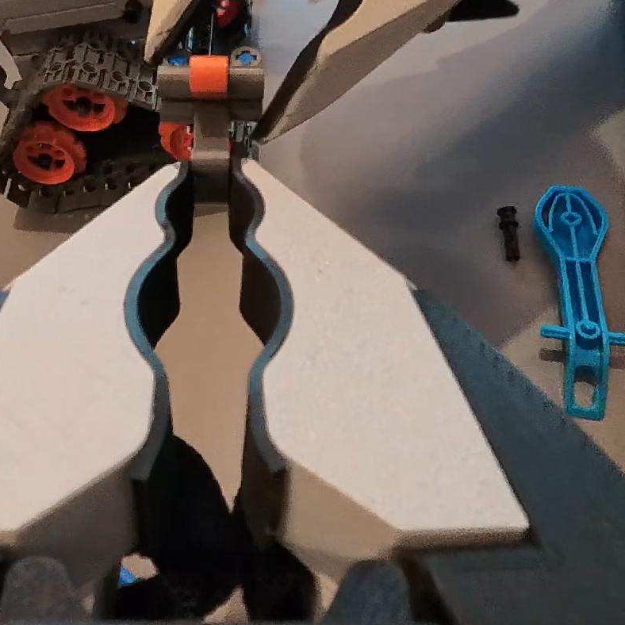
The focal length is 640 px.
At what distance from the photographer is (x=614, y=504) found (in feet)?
0.24

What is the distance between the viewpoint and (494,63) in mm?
338

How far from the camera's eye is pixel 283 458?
73 millimetres

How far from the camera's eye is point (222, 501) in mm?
241

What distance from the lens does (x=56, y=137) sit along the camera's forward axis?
284 millimetres

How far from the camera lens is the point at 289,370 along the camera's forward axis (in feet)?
0.27

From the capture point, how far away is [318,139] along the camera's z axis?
0.32m

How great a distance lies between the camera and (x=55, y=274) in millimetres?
93

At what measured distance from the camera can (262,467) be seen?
74 millimetres
